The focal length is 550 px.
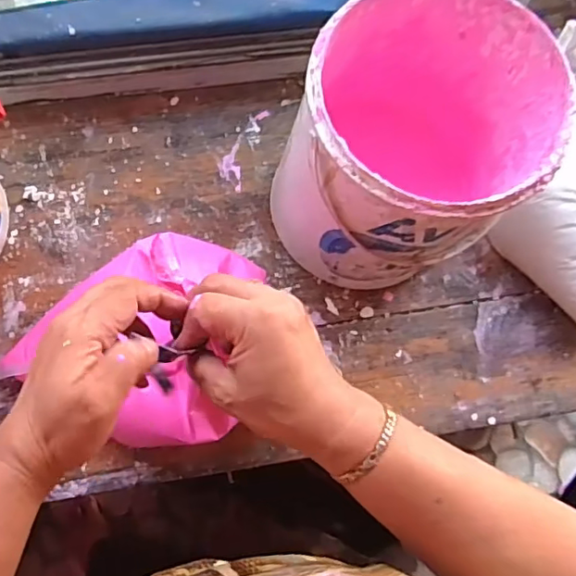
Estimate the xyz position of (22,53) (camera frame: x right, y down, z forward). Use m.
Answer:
(-0.249, -0.217, 0.494)

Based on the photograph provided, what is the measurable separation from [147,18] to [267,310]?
0.36 metres

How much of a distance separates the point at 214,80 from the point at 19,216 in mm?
233

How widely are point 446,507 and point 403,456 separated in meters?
0.03

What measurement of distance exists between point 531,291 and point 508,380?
0.294 feet

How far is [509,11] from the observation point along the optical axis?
436 millimetres

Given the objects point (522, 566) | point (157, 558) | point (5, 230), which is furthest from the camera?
point (157, 558)

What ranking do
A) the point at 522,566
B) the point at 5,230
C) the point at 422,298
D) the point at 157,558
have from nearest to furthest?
the point at 522,566
the point at 5,230
the point at 422,298
the point at 157,558

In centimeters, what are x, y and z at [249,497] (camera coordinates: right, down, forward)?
(-8.3, 41.4, 106.0)

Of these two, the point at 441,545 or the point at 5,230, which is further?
the point at 5,230

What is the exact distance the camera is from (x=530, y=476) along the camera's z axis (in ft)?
4.07

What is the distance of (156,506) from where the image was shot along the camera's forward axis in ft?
3.47

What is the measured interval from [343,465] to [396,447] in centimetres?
3.1

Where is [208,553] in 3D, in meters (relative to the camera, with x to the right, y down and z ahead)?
(-0.162, 0.527, 1.048)

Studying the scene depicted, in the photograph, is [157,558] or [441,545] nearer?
[441,545]

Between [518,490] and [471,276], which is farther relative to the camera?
[471,276]

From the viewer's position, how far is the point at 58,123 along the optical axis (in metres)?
0.54

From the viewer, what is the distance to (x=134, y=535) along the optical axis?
103.8 centimetres

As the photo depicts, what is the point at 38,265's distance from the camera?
49.6cm

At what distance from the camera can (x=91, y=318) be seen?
0.30 m

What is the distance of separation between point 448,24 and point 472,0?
0.083ft

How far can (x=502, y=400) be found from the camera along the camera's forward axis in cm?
54.9

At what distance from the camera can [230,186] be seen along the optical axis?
1.825 ft
